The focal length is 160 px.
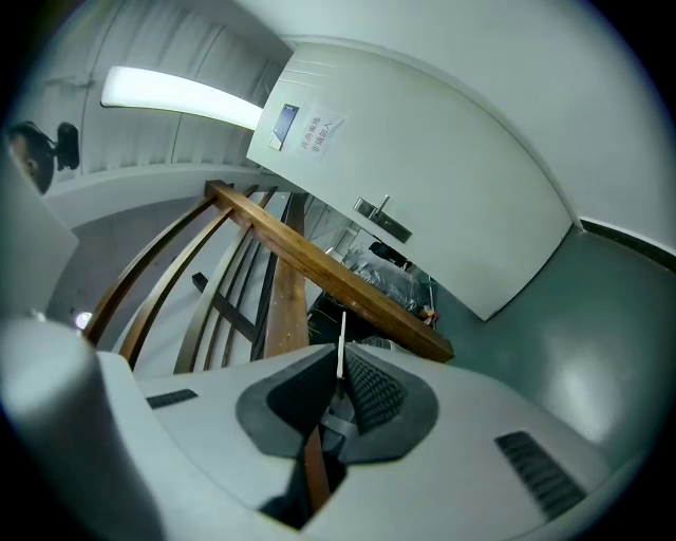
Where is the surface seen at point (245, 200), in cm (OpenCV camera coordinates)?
(-72.8, -52.7, 107.8)

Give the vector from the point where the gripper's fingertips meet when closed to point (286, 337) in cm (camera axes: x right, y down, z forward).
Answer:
(-23.4, 26.3, 56.8)

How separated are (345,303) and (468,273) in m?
0.770

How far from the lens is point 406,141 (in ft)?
2.031

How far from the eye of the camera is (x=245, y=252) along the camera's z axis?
269.9cm

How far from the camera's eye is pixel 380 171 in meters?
0.725

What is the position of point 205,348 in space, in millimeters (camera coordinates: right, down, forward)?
(-1502, 895, 1366)

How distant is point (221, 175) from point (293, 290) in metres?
1.262

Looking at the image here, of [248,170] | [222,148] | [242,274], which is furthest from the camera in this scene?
[242,274]

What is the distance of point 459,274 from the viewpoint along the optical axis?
798 millimetres

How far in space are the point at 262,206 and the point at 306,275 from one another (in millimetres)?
813

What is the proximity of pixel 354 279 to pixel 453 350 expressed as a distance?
0.950m

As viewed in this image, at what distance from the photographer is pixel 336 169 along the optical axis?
78.9 centimetres

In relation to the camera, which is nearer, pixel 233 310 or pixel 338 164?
pixel 338 164

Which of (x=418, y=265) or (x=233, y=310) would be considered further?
(x=233, y=310)

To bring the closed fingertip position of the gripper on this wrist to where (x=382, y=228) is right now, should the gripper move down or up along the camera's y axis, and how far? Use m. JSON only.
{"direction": "up", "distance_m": 0.270}

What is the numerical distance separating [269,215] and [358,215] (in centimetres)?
67.1

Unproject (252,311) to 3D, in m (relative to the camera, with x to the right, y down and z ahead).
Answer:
(-1.199, 0.594, 2.015)

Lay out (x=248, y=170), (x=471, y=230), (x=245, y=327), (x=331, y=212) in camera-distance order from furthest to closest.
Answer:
(x=331, y=212)
(x=245, y=327)
(x=248, y=170)
(x=471, y=230)

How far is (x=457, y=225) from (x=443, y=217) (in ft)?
0.307

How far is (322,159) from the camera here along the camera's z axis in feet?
2.577

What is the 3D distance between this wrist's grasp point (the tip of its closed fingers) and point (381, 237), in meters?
0.832

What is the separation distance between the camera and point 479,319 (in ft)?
3.029

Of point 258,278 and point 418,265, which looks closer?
point 418,265

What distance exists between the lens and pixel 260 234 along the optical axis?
102.7cm

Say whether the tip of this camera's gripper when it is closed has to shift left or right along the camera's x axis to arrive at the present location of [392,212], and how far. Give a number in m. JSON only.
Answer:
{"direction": "right", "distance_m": 0.285}

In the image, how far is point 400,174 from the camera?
0.700 metres
